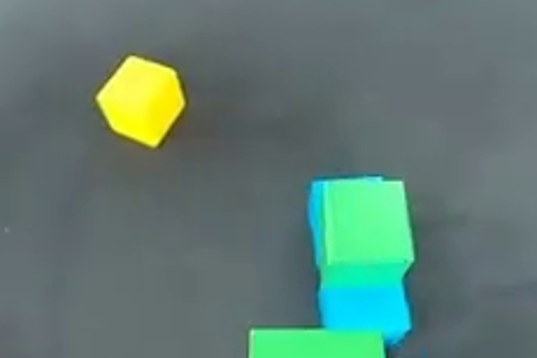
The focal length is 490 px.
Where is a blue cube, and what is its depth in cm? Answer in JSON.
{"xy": [349, 308], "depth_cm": 18.1}
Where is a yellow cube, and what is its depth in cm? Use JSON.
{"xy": [142, 101], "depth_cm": 21.9}
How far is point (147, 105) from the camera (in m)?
0.220
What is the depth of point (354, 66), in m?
0.275
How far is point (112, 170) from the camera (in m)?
0.233
